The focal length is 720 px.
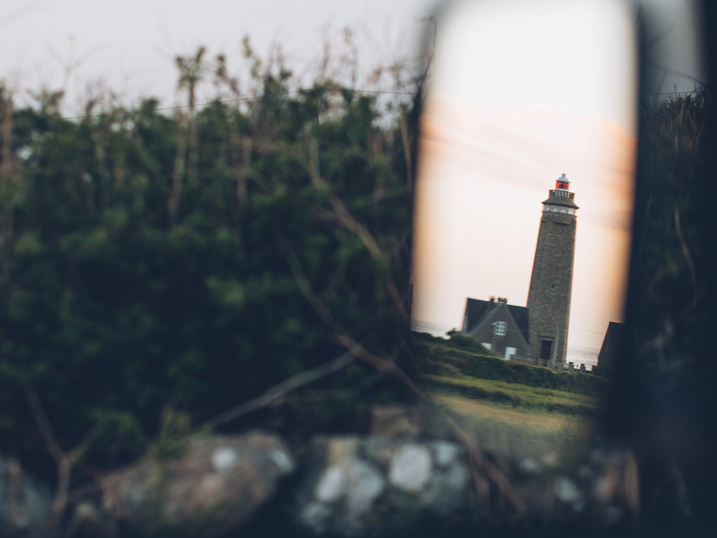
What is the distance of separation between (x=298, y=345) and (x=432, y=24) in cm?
242

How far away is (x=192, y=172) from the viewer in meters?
4.56

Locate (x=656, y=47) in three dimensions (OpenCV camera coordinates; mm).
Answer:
(2122, -1581, 5191)

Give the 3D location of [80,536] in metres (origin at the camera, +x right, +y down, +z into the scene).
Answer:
(-1.50, 1.44, 3.89)

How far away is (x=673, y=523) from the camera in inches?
187

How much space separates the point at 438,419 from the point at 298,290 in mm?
1210

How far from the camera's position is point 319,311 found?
455 cm

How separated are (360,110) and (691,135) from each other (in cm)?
251

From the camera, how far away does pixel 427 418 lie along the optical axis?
4.61 m

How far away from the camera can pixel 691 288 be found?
5020 mm

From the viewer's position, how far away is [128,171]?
4.49 m

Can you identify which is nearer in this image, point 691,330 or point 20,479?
point 20,479

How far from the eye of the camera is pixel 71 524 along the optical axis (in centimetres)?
391

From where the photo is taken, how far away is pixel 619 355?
202 inches

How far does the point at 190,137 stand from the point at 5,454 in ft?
7.15

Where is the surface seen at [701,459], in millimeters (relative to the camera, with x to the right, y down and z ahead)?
(2293, 1277, 4865)

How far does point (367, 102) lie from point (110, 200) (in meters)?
1.82

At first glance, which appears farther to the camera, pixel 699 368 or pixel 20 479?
pixel 699 368

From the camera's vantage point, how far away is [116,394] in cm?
422

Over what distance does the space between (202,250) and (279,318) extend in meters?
0.63
